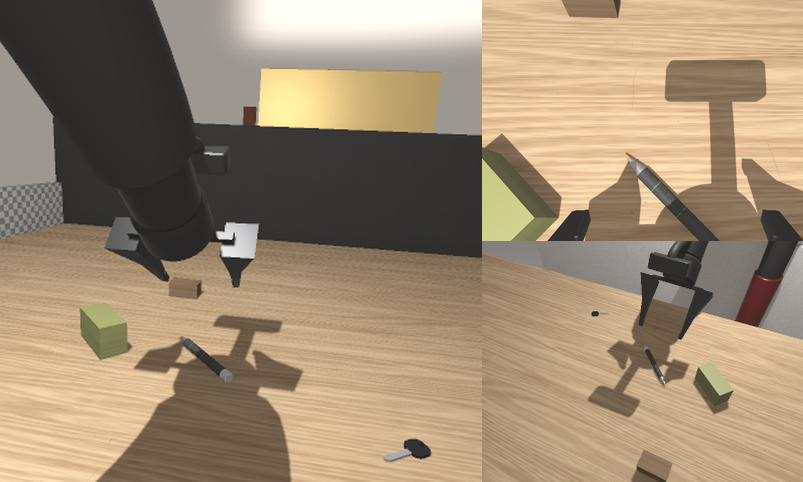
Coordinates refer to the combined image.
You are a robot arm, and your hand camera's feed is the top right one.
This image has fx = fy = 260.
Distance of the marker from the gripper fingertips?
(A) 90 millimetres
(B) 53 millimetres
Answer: A
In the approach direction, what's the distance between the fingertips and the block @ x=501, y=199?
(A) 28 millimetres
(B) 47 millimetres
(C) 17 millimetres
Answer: B
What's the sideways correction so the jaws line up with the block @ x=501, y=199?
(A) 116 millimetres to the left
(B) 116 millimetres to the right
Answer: A
